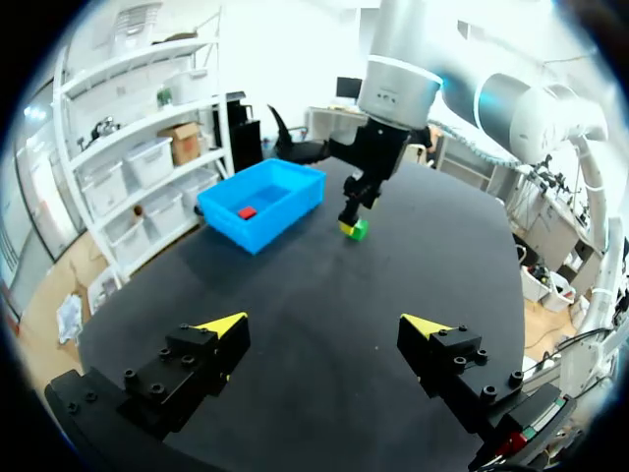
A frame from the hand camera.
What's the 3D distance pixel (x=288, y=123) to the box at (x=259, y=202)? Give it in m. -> 2.36 m
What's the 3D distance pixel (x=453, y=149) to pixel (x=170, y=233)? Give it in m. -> 3.25 m
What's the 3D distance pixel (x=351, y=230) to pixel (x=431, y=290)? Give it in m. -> 0.18 m
